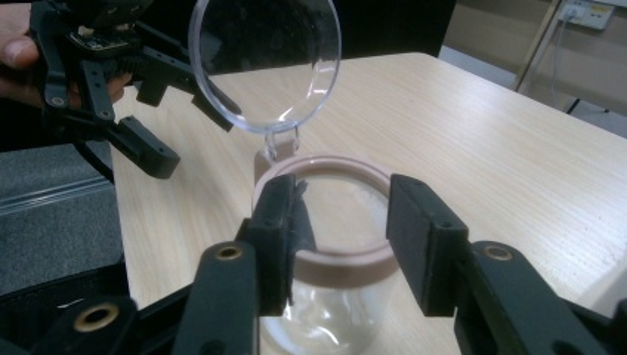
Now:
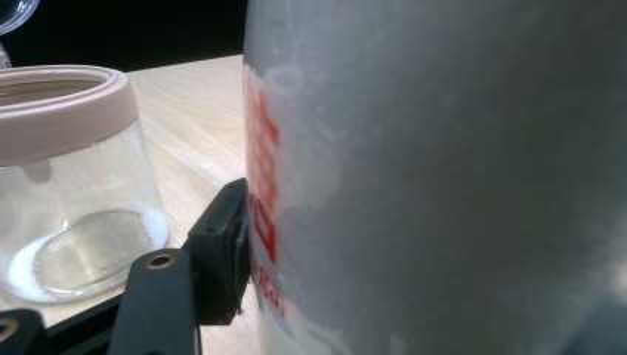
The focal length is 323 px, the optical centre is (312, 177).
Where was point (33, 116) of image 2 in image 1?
[378, 256]
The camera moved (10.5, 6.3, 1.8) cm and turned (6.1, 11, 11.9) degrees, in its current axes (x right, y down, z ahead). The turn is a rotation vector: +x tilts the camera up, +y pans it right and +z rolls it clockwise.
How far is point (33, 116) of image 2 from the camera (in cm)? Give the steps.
Same point in image 1: (378, 256)
Lens distortion: small
With the camera's turn undone = (378, 256) rotated by (-6.1, -11, -11.9) degrees = (335, 282)
Parallax in x = 335 - 33 = 302 px
Pixels from centre = 335 - 312 = 23 px
Depth = (focal length * move right - pixels from centre * move ahead) / parallax = (323 * 10.5 - 23 * 1.8) / 302 = (3391.5 - 41.4) / 302 = 3350.1 / 302 = 11.1 cm
